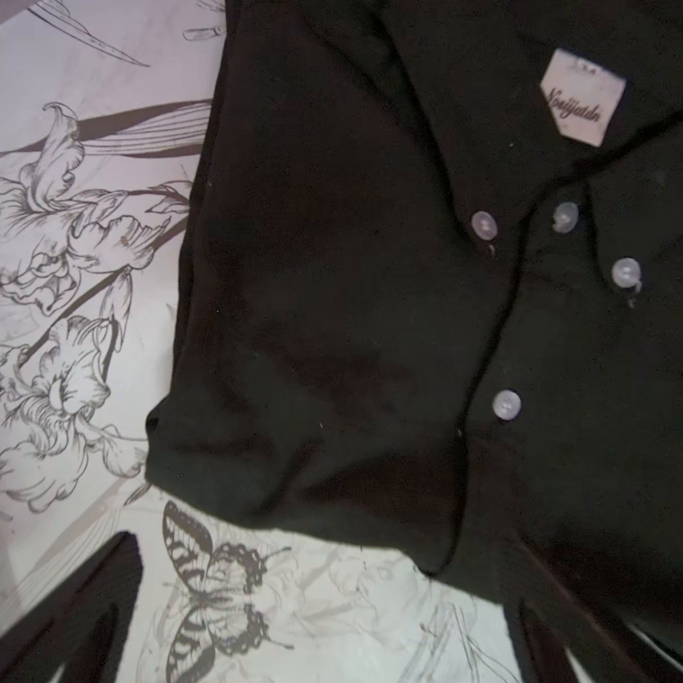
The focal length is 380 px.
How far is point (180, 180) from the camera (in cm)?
19.8
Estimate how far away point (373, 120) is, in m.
0.16
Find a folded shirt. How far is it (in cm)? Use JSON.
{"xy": [431, 296], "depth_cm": 16.3}
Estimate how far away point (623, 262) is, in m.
0.16
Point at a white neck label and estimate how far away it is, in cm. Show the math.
Pixel: (581, 97)
Opposite edges: (540, 82), (613, 114)
Apparent span = √((613 − 540)² + (114 − 82)²) = 80 px
Actual span ≈ 3.3 cm
Distance = focal length × actual span ÷ apparent span = 380 × 3.3 ÷ 80 = 15.7 cm
